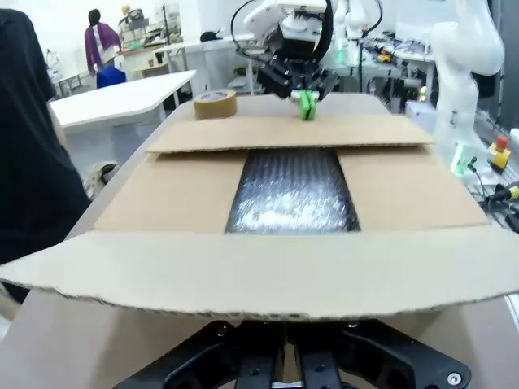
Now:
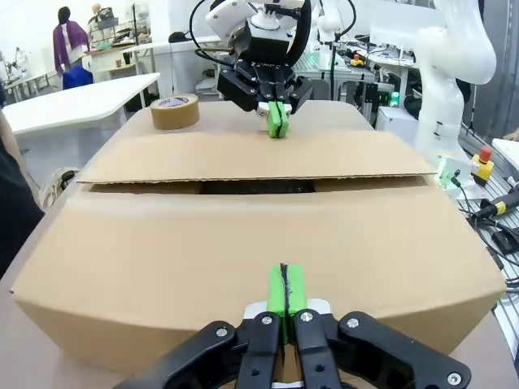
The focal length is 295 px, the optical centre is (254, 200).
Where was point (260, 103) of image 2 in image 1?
[293, 92]
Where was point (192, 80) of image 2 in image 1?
[224, 78]
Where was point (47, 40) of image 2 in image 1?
[78, 41]
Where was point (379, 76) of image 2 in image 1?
[407, 72]
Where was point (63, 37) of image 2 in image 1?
[94, 38]
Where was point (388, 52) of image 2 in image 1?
[414, 48]
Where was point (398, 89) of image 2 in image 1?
[424, 85]
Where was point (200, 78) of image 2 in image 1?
[232, 76]
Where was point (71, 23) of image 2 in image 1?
[102, 24]
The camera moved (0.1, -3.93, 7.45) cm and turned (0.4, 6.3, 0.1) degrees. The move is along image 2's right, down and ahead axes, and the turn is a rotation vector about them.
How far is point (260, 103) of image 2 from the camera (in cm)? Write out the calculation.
Same point in image 1: (293, 92)
Lens distortion: too large to triangulate
Depth by eye ≈ 36.2 cm
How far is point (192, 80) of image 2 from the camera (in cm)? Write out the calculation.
Same point in image 1: (224, 78)
Lens distortion: too large to triangulate
Depth by eye ≈ 434.6 cm
